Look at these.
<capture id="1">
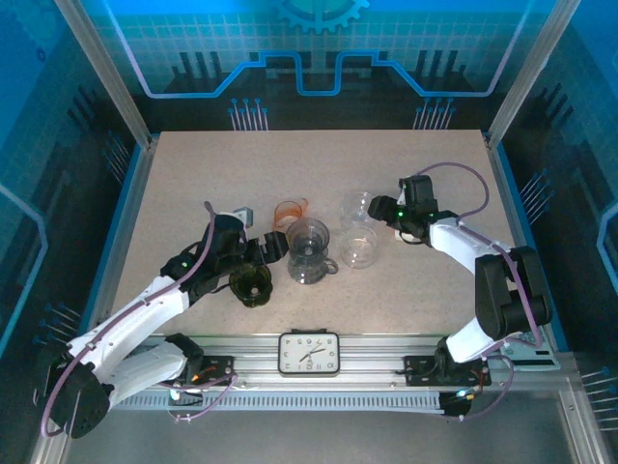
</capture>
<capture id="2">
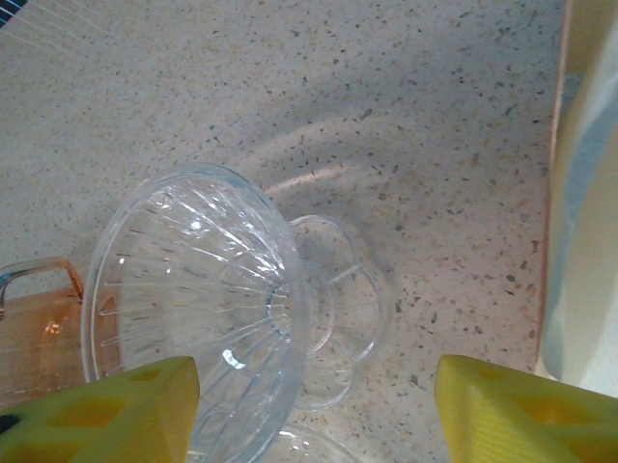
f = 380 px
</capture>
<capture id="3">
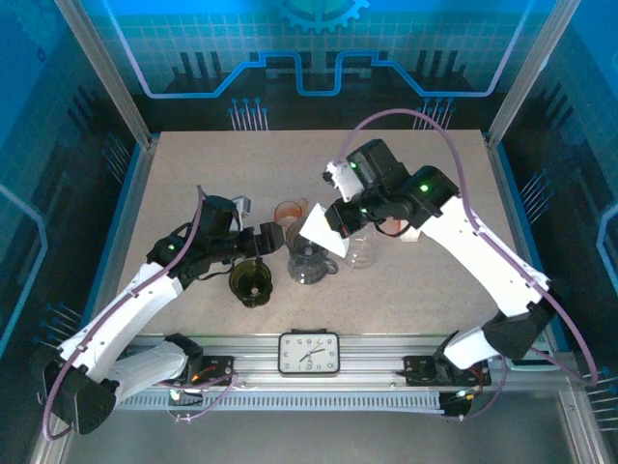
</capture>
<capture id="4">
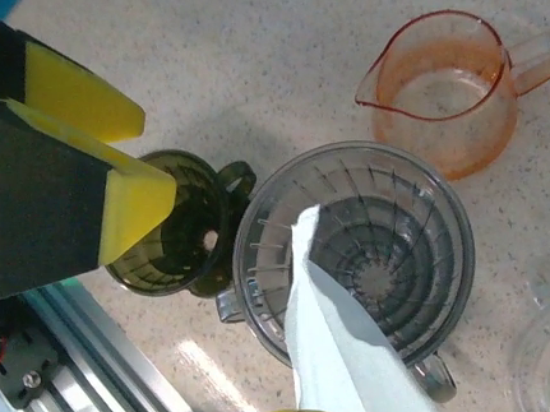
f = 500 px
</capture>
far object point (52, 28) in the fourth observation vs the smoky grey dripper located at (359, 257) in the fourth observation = point (52, 28) in the fourth observation
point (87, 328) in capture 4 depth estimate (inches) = 17.9
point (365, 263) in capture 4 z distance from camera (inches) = 9.7
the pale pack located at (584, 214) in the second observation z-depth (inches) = 5.5
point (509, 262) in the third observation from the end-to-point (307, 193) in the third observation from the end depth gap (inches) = 2.1
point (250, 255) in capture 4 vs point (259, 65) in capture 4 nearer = point (250, 255) in capture 4
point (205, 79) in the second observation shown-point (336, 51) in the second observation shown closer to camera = point (336, 51) in the second observation shown
